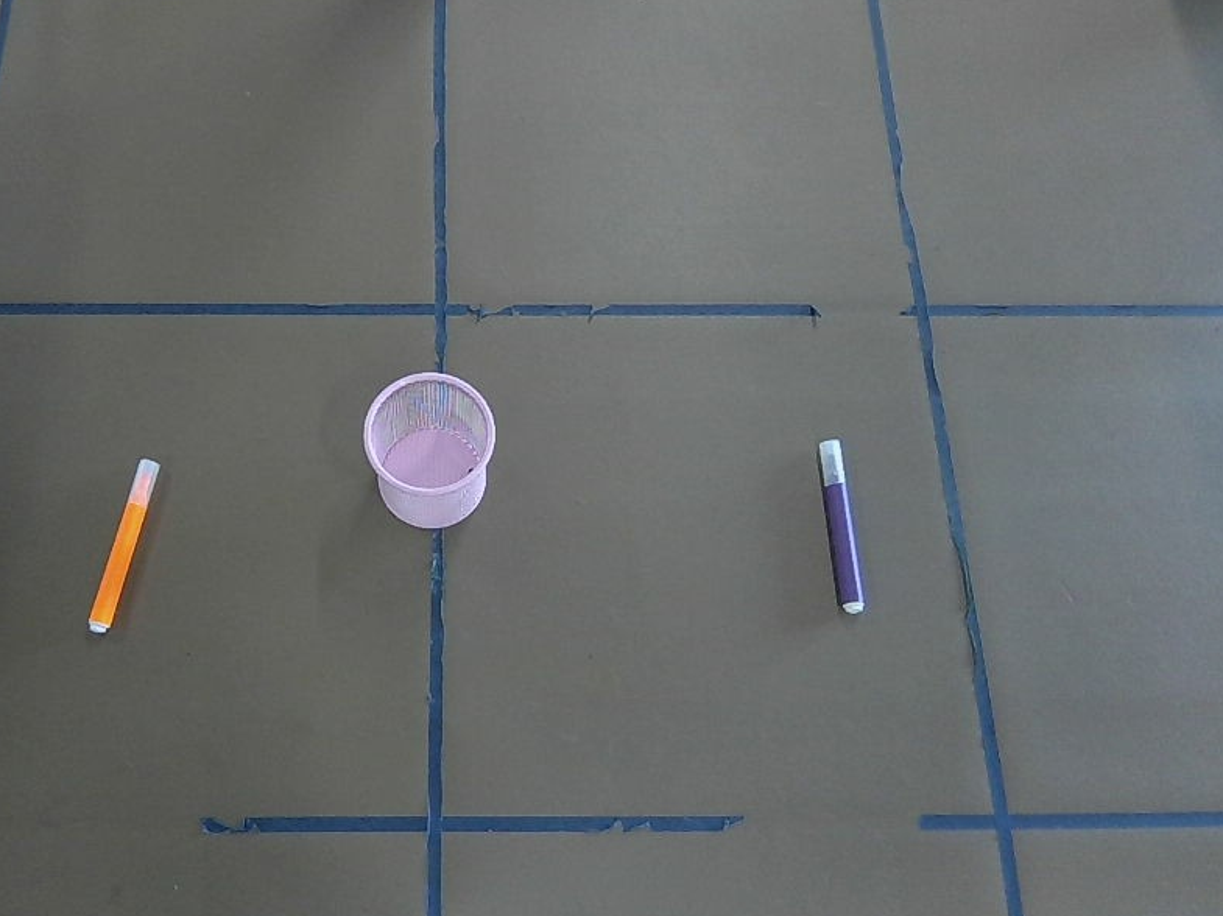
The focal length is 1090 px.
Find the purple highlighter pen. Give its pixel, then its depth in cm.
(843, 542), 82.5 cm
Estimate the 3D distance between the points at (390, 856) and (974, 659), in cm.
44.5
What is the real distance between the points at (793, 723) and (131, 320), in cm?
60.3
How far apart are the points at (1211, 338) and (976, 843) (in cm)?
46.6
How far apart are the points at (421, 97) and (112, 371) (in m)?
0.364
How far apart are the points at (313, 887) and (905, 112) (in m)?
0.811
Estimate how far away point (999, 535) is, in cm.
83.2
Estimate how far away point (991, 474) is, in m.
0.851
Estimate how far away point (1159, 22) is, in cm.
101.3
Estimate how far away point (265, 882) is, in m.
0.741
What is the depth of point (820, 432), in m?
0.862
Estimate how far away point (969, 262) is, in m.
0.919
